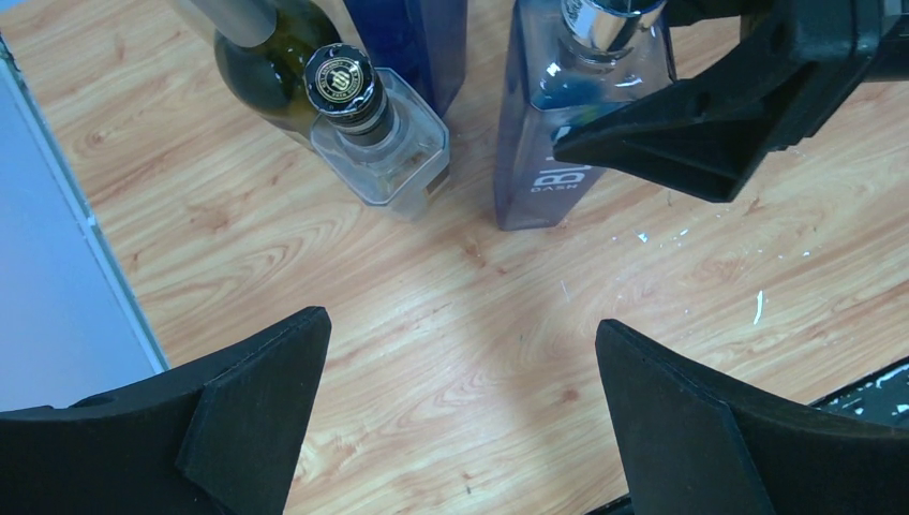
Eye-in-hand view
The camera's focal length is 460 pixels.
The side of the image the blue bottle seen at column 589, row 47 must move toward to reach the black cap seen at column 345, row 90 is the left.
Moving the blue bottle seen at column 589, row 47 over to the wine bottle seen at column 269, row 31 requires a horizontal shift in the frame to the left.
